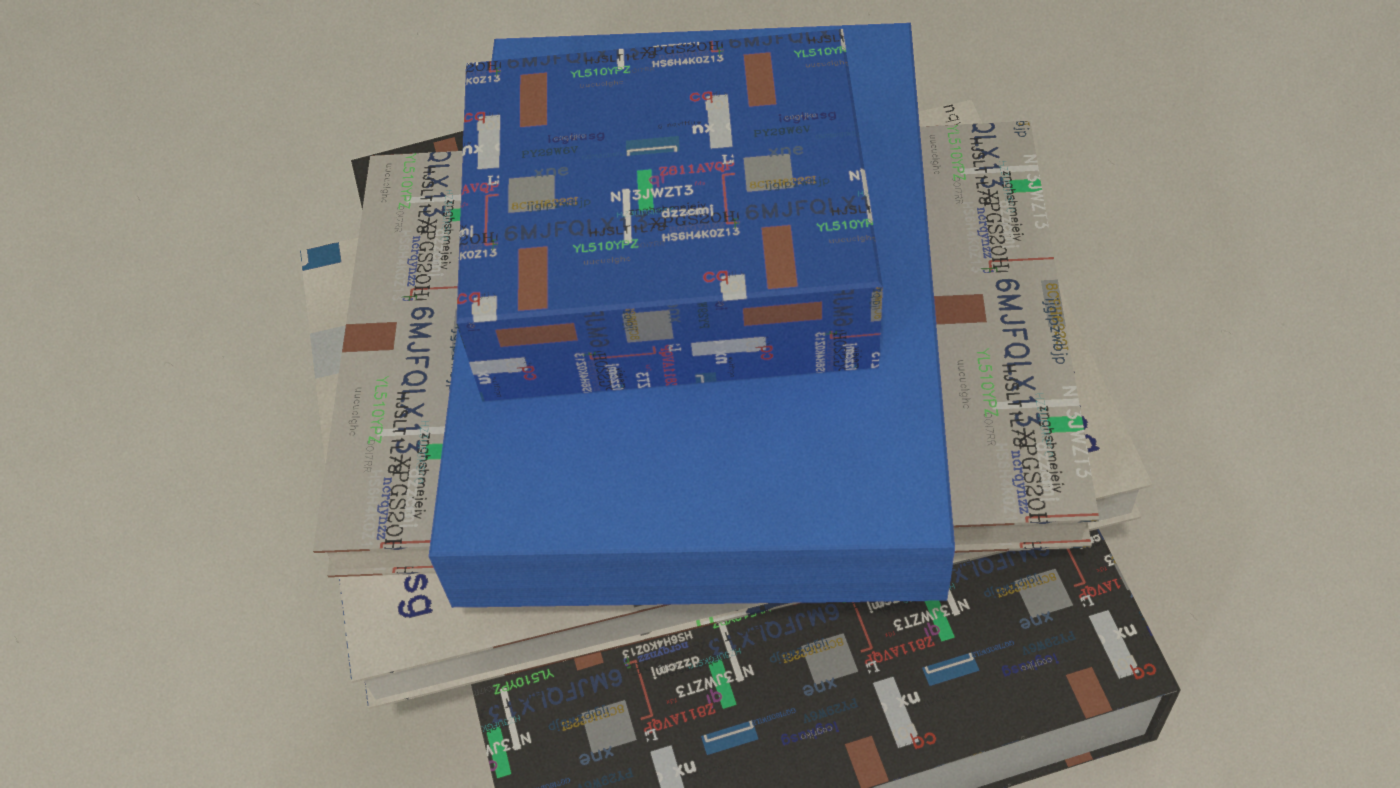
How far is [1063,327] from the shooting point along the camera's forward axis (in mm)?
373

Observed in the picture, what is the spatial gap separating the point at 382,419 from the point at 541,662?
0.069 meters

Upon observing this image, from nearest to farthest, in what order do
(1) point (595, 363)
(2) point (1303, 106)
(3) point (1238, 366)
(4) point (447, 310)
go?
(1) point (595, 363) → (4) point (447, 310) → (3) point (1238, 366) → (2) point (1303, 106)

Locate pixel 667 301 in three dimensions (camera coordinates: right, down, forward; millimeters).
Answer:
(-7, -19, 315)

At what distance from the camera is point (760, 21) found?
0.525 metres

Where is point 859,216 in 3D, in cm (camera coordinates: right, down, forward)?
(3.3, -3.7, 32.3)

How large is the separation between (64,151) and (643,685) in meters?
0.290

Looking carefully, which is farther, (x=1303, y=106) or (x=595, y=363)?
(x=1303, y=106)

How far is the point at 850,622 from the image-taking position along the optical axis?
1.200ft

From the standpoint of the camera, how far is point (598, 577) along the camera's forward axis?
1.075 ft

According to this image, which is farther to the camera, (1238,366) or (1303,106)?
(1303,106)

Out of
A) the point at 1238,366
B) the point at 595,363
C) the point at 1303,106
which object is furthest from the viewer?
the point at 1303,106

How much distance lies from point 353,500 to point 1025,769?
0.564ft

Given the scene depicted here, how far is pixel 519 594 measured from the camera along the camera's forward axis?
335mm

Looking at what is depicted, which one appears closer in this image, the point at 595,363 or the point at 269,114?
the point at 595,363

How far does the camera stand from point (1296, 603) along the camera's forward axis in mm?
395

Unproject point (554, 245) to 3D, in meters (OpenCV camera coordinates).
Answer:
(-0.030, -0.031, 0.324)

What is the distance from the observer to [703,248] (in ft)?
1.054

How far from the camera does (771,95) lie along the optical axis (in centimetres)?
34.4

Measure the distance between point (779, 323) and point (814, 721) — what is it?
95 millimetres

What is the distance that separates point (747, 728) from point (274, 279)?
218 mm

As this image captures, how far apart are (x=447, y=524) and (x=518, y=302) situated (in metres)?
0.049

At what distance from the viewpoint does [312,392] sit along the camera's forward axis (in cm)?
45.2
